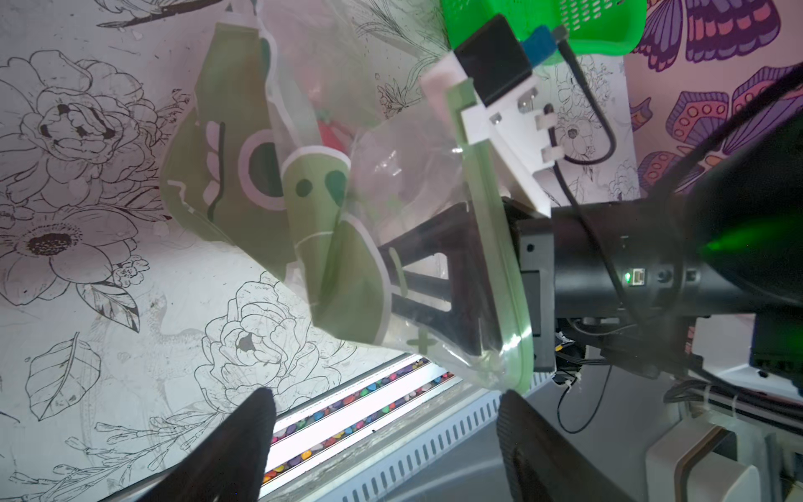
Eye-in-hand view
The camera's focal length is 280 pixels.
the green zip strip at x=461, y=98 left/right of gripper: Right
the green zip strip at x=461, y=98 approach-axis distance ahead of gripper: 7.6 cm
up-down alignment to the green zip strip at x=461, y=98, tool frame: Up 8.6 cm
